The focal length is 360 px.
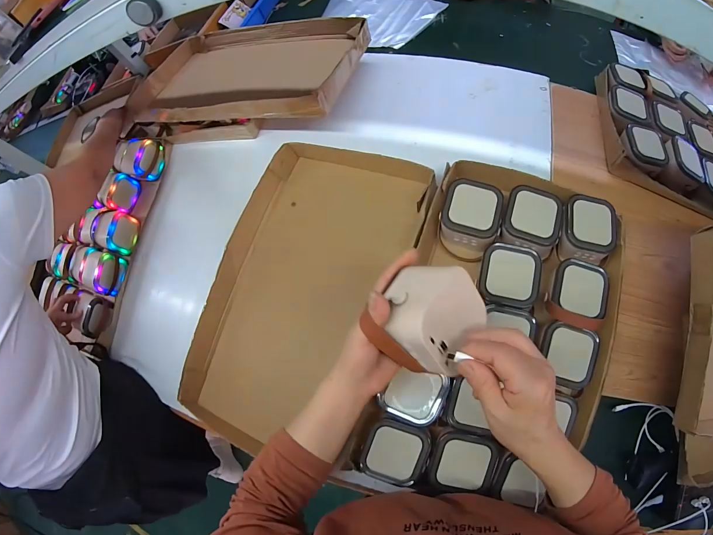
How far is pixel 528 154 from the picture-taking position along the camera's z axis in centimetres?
57.7

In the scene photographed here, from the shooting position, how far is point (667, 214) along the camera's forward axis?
48.1 centimetres

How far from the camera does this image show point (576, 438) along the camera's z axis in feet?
1.295

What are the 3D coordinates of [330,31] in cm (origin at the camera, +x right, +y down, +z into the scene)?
(-5.7, -51.8, 65.6)

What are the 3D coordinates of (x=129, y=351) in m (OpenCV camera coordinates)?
(-0.496, 0.172, 0.651)

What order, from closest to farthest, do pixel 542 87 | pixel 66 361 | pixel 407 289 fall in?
pixel 407 289, pixel 66 361, pixel 542 87

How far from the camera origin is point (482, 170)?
0.521 metres

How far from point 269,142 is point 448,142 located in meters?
0.365

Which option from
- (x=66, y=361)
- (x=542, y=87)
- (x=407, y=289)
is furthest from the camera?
(x=542, y=87)

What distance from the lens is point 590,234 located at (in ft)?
1.412

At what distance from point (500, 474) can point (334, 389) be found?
0.887 feet

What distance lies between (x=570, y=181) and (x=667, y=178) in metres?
0.198

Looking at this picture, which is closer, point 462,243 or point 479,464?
point 479,464

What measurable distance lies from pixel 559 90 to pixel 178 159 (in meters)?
0.856

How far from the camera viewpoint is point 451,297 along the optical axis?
0.310 metres

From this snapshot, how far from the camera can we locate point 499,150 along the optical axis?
1.936 feet

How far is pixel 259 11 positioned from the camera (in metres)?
0.857

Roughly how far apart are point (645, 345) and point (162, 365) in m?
0.907

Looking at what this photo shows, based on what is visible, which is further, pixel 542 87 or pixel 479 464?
pixel 542 87

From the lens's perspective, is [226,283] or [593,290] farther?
[226,283]

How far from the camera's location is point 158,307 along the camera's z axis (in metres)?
0.684

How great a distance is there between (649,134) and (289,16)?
1.013m

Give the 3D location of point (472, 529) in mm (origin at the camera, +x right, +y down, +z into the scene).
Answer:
(105, 233, 245)
